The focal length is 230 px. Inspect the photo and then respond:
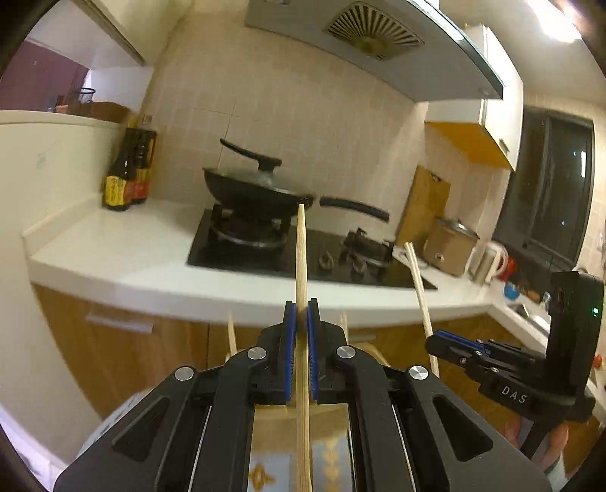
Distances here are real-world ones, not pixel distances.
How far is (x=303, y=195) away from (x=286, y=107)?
494 mm

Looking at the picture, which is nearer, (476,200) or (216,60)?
(216,60)

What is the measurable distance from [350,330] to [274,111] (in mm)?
789

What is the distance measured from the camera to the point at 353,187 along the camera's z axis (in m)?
1.000

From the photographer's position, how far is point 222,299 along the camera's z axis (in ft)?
1.122

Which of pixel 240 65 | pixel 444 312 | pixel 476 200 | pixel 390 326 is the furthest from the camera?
pixel 476 200

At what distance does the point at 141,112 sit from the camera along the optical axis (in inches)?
23.31

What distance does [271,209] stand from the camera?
54.7 cm

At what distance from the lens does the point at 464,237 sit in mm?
878

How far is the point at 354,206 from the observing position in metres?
0.532

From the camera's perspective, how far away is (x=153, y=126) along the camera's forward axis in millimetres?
638

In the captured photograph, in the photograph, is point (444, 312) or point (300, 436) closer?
point (300, 436)

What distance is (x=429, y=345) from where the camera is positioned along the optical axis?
0.162 meters

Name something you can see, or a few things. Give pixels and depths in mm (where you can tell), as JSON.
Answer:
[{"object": "lidded wok", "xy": [258, 189], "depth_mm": 478}, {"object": "pot", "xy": [451, 242], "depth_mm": 910}, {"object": "white counter", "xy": [114, 242], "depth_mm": 363}, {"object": "cutting board", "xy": [426, 204], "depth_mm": 1137}, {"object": "patterned cloth", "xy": [330, 454]}, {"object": "black hob", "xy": [242, 257], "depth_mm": 486}]

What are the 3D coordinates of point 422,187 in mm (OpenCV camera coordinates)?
(641, -338, 1096)

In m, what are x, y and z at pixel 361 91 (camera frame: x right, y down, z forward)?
(0.256, -0.699, 0.820)

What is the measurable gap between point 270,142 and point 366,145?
42.3cm

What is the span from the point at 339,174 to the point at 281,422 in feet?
3.086
